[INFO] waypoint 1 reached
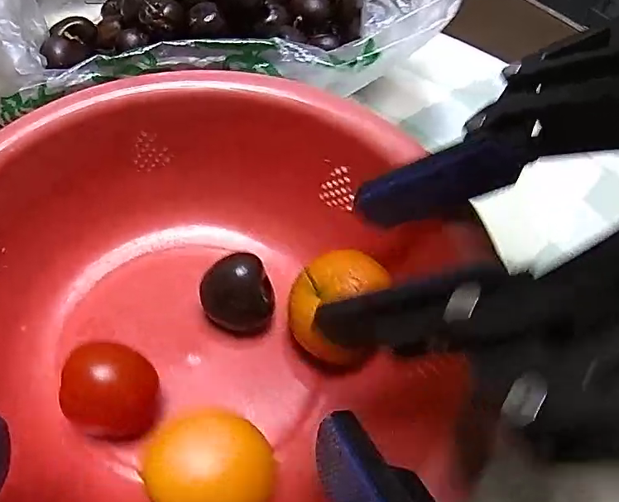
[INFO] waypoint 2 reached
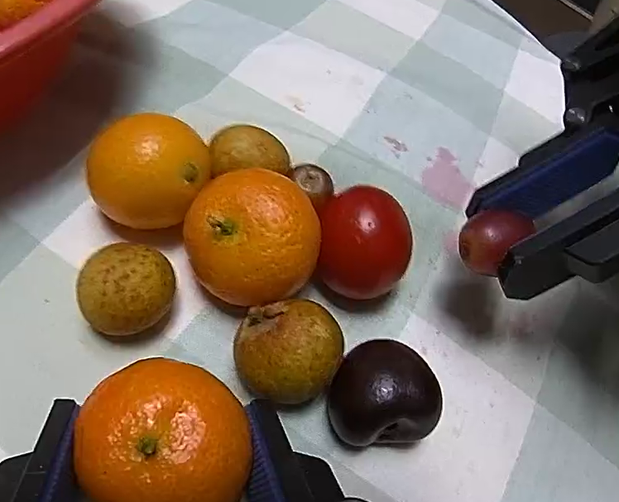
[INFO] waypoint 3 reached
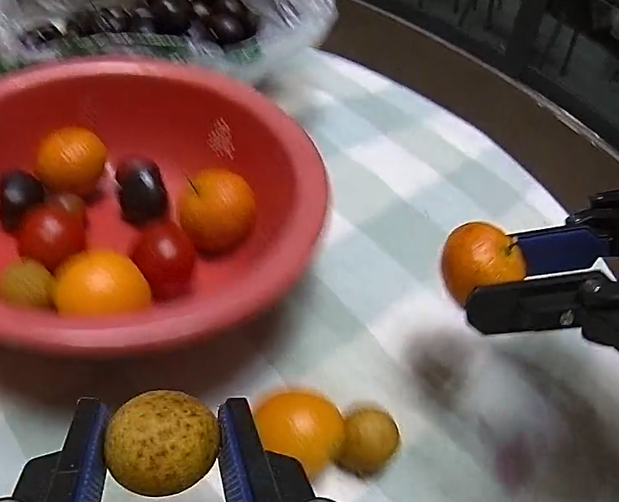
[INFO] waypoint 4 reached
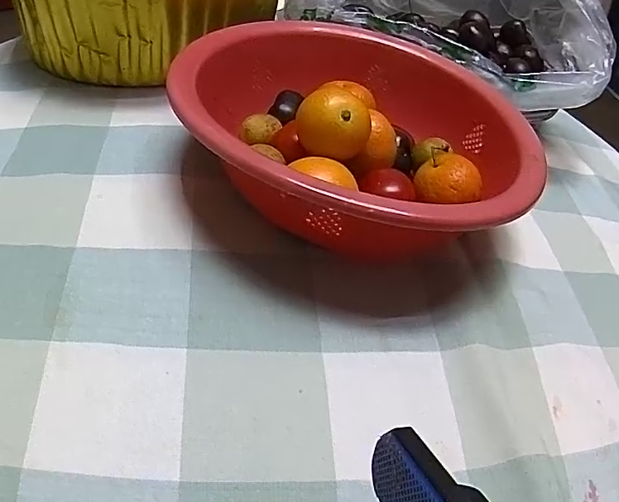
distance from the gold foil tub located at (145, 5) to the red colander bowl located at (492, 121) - 8.6 inches
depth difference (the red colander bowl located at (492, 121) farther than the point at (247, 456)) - 4.6 inches
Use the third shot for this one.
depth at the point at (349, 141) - 14.7 inches
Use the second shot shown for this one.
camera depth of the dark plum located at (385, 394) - 4.7 inches
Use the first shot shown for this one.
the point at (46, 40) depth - 9.2 inches
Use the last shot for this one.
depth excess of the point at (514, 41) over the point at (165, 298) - 8.4 inches
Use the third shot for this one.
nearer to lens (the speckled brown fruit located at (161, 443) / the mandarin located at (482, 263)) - the speckled brown fruit
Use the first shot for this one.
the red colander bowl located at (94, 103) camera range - 7.2 inches
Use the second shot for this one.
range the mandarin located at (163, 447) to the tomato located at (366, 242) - 3.1 inches
